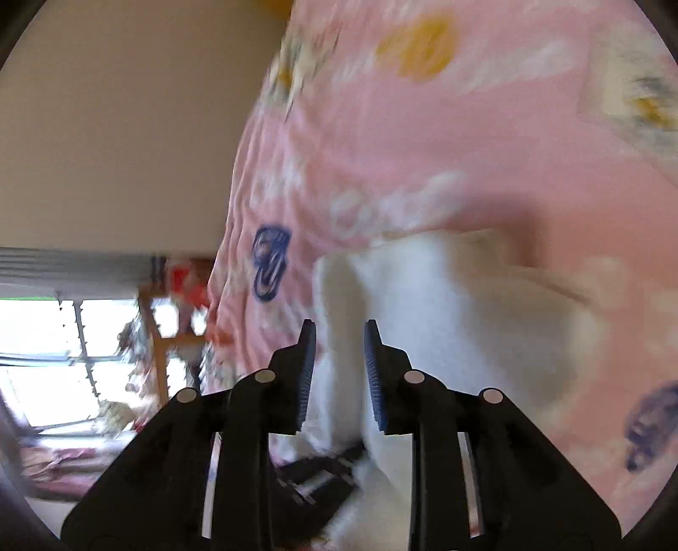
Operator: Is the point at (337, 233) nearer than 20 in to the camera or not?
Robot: Yes
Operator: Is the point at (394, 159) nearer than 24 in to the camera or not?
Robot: Yes
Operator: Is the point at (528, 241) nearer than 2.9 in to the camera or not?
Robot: No
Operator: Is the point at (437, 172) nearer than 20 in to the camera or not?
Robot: Yes
